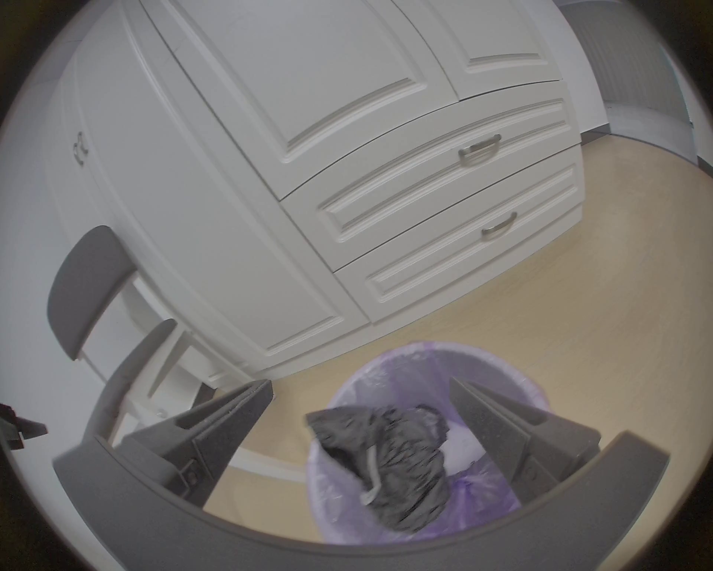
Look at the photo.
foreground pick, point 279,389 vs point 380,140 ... point 380,140
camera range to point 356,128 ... 11 inches
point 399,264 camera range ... 17 inches
